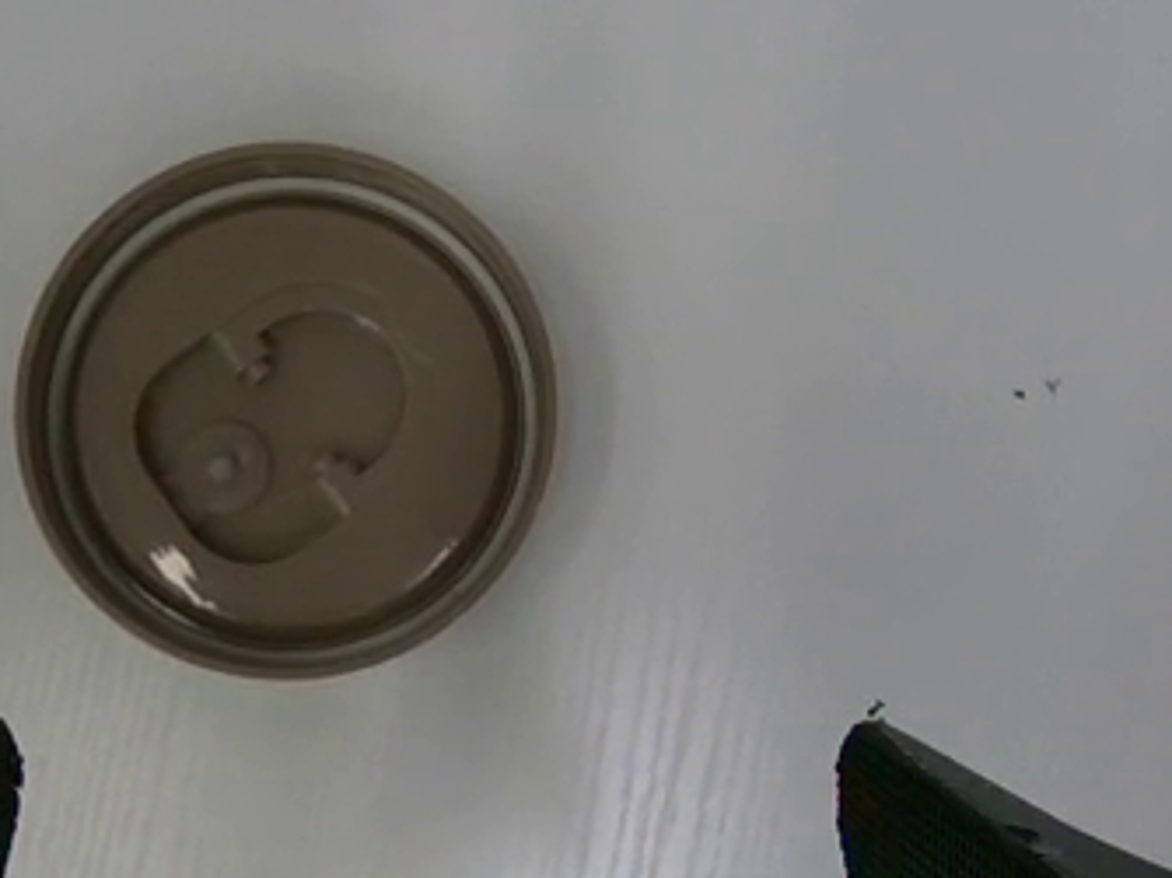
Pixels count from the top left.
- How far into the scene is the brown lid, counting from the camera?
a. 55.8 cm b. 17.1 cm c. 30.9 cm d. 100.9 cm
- c
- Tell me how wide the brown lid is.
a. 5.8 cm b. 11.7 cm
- b
